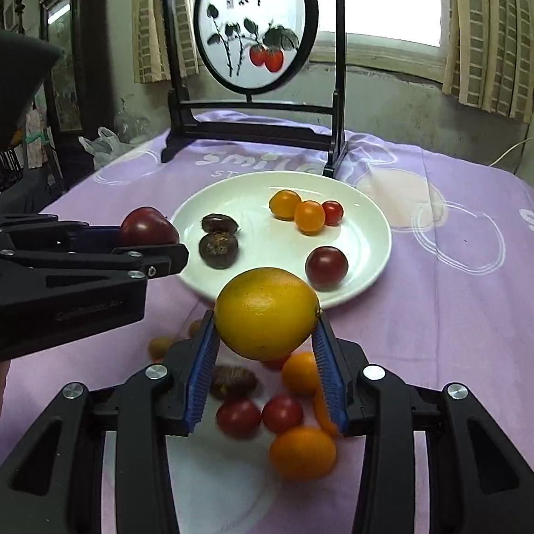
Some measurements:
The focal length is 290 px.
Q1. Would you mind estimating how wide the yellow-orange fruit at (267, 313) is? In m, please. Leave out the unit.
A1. 0.039

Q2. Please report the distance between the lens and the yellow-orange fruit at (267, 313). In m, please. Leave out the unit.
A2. 0.101

